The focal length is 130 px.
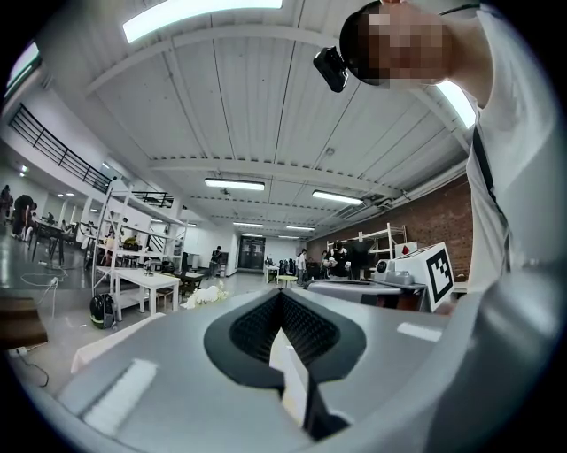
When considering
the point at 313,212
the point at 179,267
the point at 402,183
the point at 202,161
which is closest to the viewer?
the point at 202,161

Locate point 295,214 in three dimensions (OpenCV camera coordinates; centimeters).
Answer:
(52.8, -39.2, 504.5)

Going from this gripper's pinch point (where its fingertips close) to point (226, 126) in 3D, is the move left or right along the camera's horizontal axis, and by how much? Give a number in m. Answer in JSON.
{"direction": "left", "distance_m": 0.797}

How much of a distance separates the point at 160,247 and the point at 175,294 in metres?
4.954

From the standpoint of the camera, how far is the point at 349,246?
11.266ft

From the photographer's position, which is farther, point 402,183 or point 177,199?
point 177,199

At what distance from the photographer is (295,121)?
1529mm

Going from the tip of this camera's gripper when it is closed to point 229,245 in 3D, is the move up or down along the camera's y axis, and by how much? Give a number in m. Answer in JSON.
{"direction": "down", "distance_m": 0.868}

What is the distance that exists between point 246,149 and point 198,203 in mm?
3490

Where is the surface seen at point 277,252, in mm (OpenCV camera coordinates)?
(-167, 1213, 5730)

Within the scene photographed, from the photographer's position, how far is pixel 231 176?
2861 millimetres

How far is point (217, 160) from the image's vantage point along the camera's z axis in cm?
224.1

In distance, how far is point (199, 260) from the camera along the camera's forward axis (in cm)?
548.6

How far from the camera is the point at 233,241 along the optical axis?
232.18 inches

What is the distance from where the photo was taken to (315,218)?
17.424ft

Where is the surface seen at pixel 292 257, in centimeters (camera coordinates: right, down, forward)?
(49.4, 142.4, 577.6)

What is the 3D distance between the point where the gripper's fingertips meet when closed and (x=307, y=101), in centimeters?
190.3

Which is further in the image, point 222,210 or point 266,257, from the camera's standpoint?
point 266,257

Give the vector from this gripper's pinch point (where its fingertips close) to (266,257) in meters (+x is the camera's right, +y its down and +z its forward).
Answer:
(-0.667, 1.336, 5.517)

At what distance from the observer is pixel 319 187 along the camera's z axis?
10.407 feet

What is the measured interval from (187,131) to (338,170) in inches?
109.71

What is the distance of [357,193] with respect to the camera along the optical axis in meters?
3.243

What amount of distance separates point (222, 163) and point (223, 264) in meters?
4.547

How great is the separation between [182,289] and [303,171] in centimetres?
385.4

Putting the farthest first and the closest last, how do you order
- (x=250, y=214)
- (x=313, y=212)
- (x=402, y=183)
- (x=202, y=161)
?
1. (x=250, y=214)
2. (x=313, y=212)
3. (x=402, y=183)
4. (x=202, y=161)

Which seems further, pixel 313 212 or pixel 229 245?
pixel 229 245

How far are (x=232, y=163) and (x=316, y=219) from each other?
3925 mm
